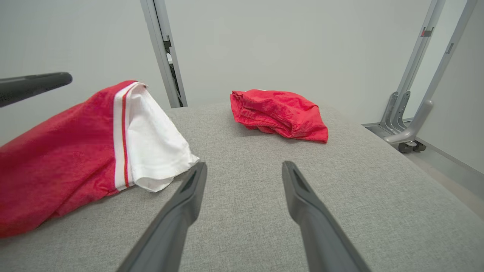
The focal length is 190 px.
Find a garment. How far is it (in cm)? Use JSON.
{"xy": [276, 112], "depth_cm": 29.4}
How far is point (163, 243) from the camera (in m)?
0.061
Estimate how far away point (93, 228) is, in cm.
18.6
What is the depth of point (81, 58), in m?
0.597
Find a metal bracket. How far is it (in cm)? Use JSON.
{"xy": [385, 124], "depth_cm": 96.4}
